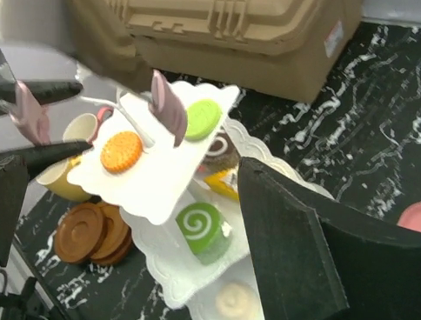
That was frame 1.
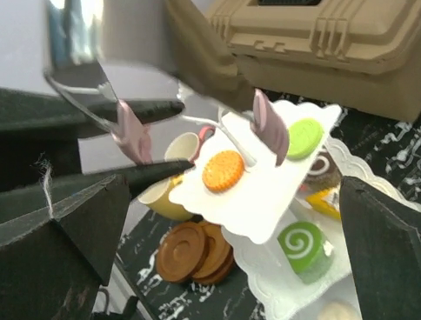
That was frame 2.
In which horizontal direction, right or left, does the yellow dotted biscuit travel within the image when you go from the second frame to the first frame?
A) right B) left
B)
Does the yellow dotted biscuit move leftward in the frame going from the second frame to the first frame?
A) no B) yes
B)
